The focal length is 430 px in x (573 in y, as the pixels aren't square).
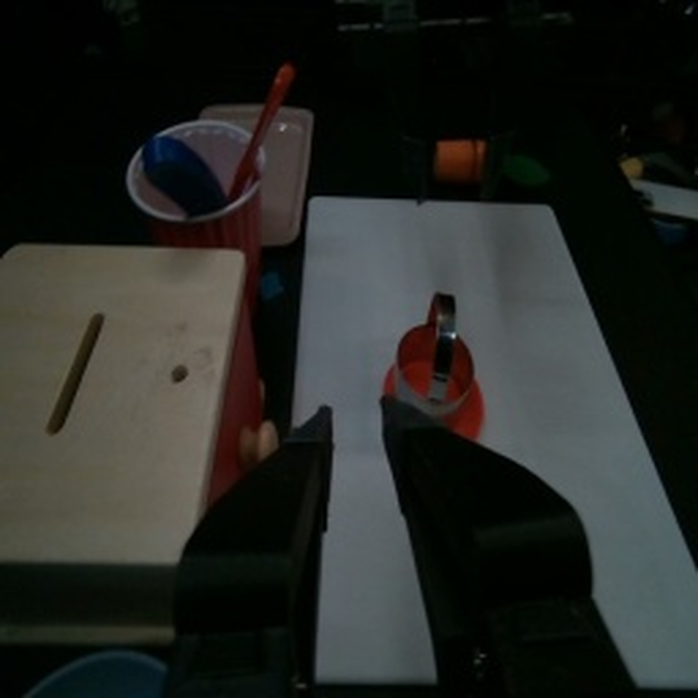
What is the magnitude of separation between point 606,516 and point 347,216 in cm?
30.2

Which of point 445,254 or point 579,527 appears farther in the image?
point 445,254

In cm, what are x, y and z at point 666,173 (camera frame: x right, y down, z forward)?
(52.3, -21.9, 69.4)

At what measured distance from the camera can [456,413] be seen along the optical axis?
29.1 centimetres

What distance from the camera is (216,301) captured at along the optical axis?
0.769 feet

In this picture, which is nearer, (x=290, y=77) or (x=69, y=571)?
(x=69, y=571)

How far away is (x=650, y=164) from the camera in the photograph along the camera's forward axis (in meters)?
0.702

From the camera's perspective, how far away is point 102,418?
195 mm

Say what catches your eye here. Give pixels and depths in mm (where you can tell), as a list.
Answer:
- board (533, 437): 316 mm
- cutter (437, 363)

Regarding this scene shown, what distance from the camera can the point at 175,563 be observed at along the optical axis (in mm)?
165

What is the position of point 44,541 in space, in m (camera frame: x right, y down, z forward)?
(-0.121, 0.057, 0.168)

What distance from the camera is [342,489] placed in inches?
11.59

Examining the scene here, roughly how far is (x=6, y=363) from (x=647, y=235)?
1.774 feet

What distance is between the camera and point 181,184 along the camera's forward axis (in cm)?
24.3

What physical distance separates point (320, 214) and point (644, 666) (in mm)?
374

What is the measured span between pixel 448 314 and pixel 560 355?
0.533ft

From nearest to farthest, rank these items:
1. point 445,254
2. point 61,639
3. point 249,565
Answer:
point 249,565, point 61,639, point 445,254

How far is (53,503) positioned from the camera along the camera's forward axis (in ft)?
0.575
